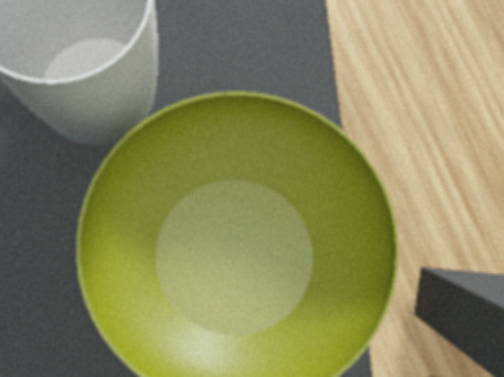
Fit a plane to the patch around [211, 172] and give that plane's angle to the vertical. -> 62°
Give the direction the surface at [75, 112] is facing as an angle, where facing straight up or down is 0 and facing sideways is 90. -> 87°
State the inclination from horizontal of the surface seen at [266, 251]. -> 0°
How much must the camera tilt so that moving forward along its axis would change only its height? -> 16°
